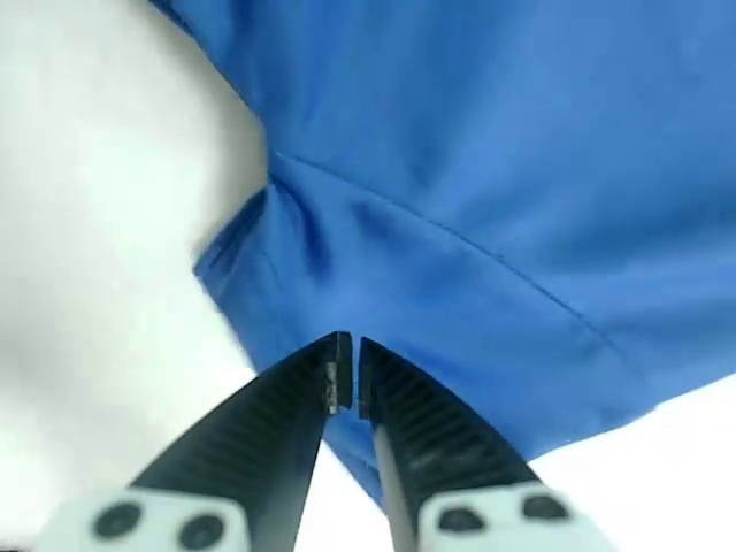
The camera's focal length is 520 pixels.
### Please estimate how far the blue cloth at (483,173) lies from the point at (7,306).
14.4 cm

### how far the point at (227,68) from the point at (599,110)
9.9 cm

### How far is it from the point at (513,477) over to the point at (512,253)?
8.2 cm

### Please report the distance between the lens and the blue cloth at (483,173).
14.5 cm

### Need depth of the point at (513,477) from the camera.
8.5 cm

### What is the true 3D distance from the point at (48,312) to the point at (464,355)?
12.5 cm

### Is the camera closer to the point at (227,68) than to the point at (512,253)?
Yes

